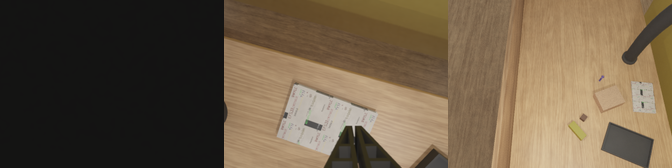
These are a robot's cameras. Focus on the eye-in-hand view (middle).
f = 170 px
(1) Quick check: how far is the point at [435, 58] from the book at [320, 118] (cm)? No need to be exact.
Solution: About 116 cm
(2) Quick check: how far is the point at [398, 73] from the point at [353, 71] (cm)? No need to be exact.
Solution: About 32 cm
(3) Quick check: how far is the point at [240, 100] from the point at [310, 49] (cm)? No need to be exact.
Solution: About 90 cm
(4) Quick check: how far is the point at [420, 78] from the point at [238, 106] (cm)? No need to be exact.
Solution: About 120 cm
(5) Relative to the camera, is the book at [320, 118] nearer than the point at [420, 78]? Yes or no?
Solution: Yes
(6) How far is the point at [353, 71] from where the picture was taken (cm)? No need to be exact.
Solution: About 123 cm
